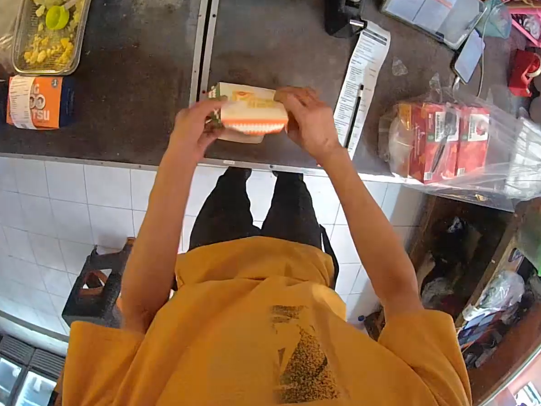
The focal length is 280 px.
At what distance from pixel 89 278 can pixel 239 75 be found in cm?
147.0

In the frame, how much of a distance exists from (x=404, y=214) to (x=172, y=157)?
1938mm

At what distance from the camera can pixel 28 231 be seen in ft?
4.61

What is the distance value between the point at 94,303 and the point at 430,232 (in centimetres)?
204.8

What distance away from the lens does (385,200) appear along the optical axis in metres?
1.70

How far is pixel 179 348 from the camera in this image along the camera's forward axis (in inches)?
10.37

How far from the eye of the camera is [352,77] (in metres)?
0.56

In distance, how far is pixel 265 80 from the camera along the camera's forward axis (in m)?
0.55

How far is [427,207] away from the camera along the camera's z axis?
1764 mm

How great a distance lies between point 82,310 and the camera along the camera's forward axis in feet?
3.24

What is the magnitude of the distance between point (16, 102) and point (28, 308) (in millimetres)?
2017

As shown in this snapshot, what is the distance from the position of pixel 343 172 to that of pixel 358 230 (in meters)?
0.10

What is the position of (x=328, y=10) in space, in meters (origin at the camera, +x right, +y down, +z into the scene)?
(0.134, -0.415, 0.499)

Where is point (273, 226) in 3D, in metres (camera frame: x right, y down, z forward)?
(0.007, 0.062, 0.741)

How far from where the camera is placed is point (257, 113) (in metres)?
0.44

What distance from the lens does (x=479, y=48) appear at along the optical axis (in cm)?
54.8

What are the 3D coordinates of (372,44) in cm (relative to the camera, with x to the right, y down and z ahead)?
(23.3, -34.4, 52.1)
